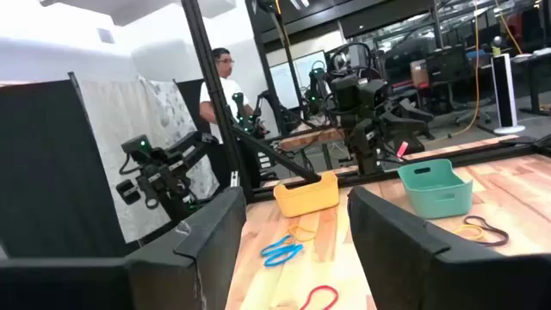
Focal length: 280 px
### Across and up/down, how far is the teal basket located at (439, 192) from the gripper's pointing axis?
267mm to the right, 168mm down

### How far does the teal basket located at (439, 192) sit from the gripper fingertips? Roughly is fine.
448mm

